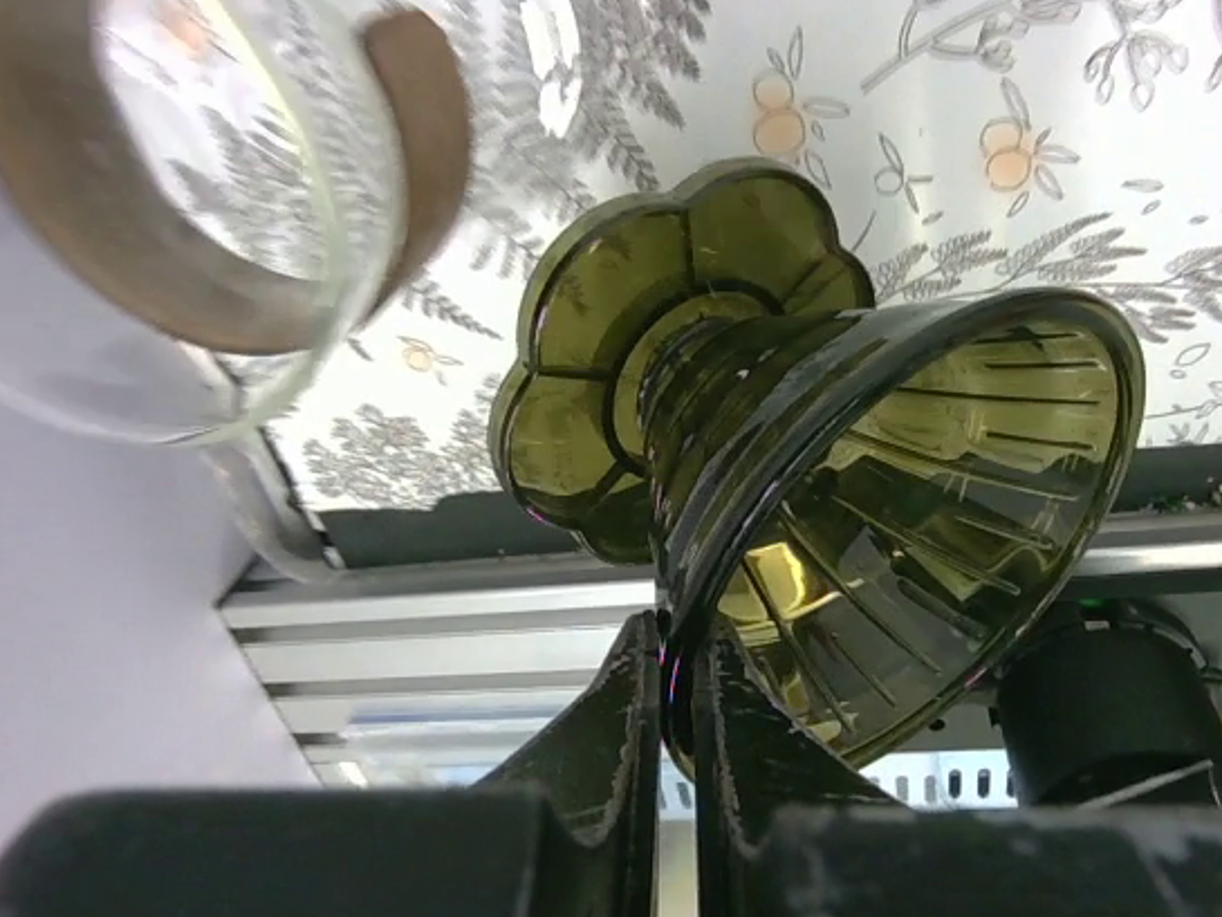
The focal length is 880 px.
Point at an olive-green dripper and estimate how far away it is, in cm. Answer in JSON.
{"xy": [850, 478], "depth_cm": 19.7}
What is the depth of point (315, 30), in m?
0.121
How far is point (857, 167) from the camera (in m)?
0.221
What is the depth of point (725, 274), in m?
0.182
